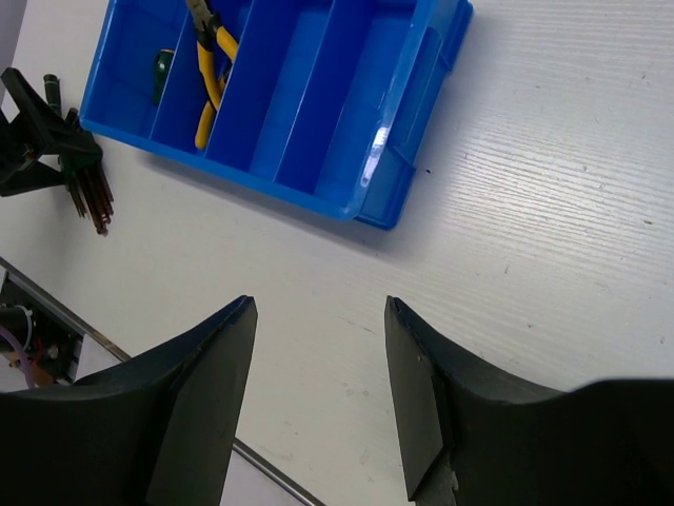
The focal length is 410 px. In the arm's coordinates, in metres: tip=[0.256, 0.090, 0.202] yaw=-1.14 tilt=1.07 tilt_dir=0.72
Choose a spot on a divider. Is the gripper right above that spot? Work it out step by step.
Divider: at (272, 20)
Spot straight below the gripper: (447, 305)
Gap right in the picture ≈ -0.140 m
Gap up in the picture ≈ 0.256 m
Picture right, in the arm's axes = (cos(yaw), sin(yaw)) = (cos(-1.14), sin(-1.14)) = (0.418, -0.909)
Picture up, in the arm's axes = (-sin(yaw), cos(yaw)) = (0.909, 0.418)
Move = gap right · picture right + gap up · picture up = -0.140 · (0.418, -0.909) + 0.256 · (0.909, 0.418) = (0.174, 0.234) m
Target = tip + move = (0.256, 0.090) + (0.174, 0.234) = (0.430, 0.324) m
Distance to move = √(0.174² + 0.234²) = 0.292 m
Lined up (within 0.02 m)? 0.292 ≥ 0.02, so no
